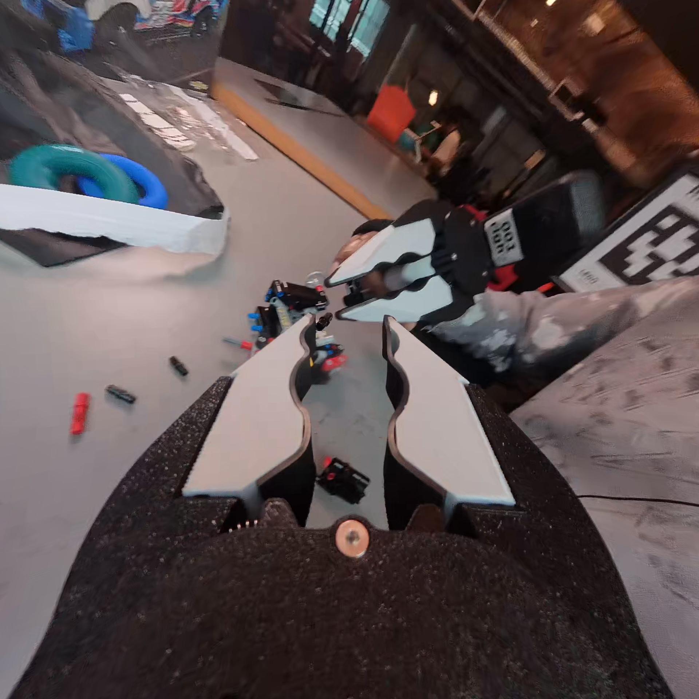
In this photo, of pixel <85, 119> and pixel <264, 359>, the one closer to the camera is pixel <264, 359>.
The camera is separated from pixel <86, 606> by 4.7 centimeters.
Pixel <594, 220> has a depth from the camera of 18.4 centimeters.
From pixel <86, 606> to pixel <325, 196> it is 68.0 centimeters.
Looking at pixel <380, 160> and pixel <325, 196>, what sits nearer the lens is pixel <325, 196>.
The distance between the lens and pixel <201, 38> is 49.7 centimeters.
